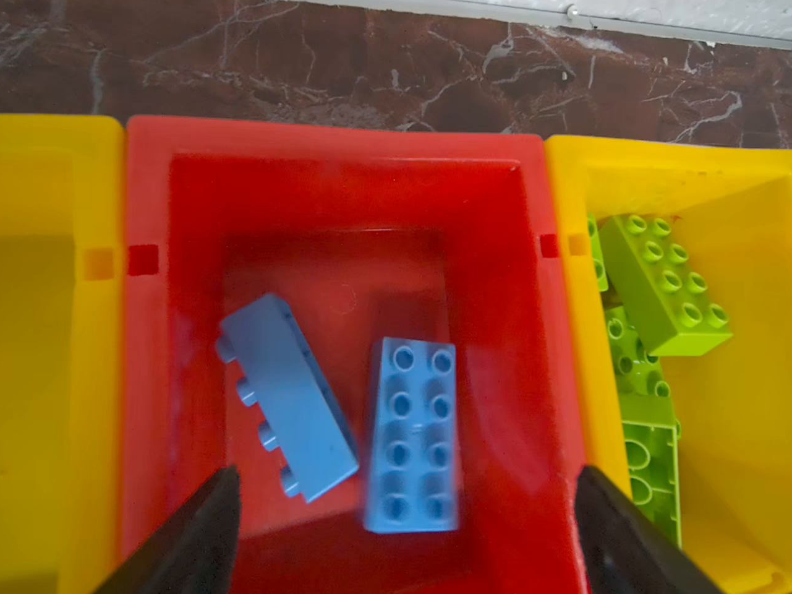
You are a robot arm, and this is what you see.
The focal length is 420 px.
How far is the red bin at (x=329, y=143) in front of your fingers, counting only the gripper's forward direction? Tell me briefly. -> Still 0.055 m.
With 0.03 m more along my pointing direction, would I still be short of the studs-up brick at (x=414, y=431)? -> yes
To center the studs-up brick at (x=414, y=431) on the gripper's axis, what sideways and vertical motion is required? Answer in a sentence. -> The in-plane displacement from the gripper axis to the studs-up brick at (x=414, y=431) amounts to 0.003 m to the right and 0.034 m down.
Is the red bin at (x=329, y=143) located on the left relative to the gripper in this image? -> yes
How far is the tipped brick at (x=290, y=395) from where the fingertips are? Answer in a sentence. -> The fingertips are 0.062 m from the tipped brick at (x=290, y=395).
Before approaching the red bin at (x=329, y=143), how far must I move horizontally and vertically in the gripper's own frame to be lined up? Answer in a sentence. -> The sideways and vertical offset from the gripper's axis to the red bin at (x=329, y=143) is 0.021 m to the left and 0.061 m up.
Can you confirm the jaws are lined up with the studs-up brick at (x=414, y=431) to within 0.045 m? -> yes
